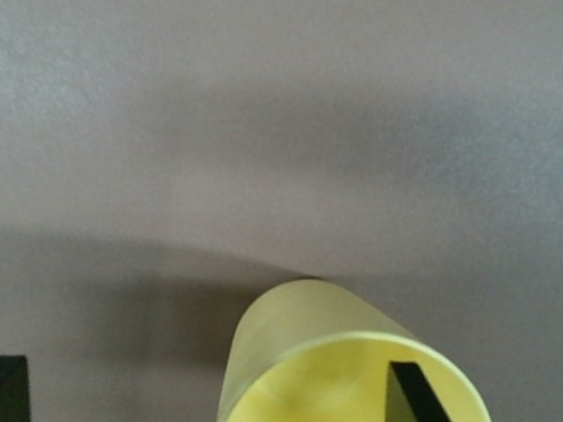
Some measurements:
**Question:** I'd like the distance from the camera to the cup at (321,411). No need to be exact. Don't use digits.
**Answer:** twenty-five centimetres

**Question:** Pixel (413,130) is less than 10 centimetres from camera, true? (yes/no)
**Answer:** no

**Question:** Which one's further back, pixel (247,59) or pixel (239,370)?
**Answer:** pixel (247,59)

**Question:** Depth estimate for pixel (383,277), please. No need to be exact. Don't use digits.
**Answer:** twenty-four centimetres

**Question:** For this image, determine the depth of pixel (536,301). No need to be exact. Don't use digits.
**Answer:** twenty-five centimetres

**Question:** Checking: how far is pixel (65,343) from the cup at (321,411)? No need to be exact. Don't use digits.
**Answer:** ten centimetres

